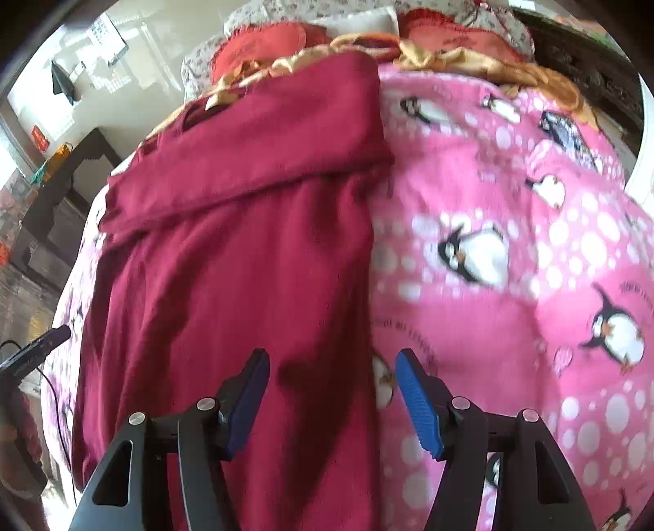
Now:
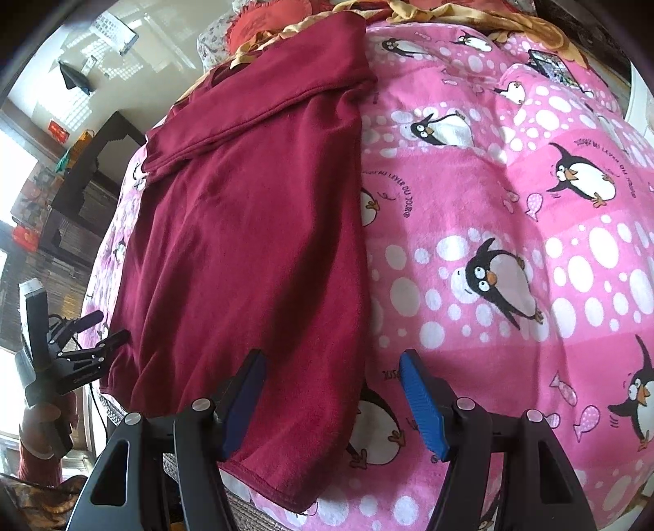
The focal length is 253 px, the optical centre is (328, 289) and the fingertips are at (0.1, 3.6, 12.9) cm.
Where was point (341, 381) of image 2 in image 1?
out of view
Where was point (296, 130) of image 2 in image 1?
[282, 226]
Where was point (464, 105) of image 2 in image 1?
[503, 215]
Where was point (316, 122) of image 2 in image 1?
[310, 224]
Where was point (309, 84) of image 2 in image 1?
[304, 158]
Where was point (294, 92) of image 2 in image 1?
[283, 166]
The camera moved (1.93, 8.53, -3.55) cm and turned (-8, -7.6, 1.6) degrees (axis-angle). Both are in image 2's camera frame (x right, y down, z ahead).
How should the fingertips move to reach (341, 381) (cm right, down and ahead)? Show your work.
In image 1: out of view, so can't triangulate
Depth by eye ≈ 11.7 cm
Right of the camera = (x − centre x) × depth ÷ focal length = (341 − 328) × 11.7 ÷ 253 = 0.6 cm
Down from the camera = (y − centre y) × depth ÷ focal length = (381 − 289) × 11.7 ÷ 253 = 4.3 cm
From the fingertips = (right, down, depth) − fingertips = (0.6, 4.3, 11.7) − (0.1, 3.6, 12.9) = (0.5, 0.7, -1.2) cm
Is that point where the fingertips would close? yes
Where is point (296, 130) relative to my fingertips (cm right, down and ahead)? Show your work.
In image 1: (282, 226)
Lens distortion: too large to triangulate
Depth by eye ≈ 21.0 cm
Right of the camera ≈ -3.1 cm
Down from the camera ≈ -15.7 cm
From the fingertips = (right, down, depth) − fingertips = (-3.1, -15.7, 21.0) − (0.1, 3.6, 12.9) = (-3.2, -19.3, 8.1) cm
Is that point where the fingertips would close? no
